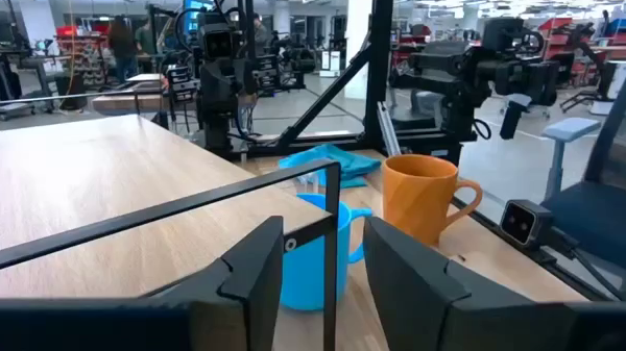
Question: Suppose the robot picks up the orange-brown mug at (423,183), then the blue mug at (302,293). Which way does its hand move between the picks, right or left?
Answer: left

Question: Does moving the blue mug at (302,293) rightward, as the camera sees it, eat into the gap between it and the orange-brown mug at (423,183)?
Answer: yes

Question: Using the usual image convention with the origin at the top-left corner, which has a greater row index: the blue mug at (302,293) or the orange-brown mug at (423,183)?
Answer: the blue mug

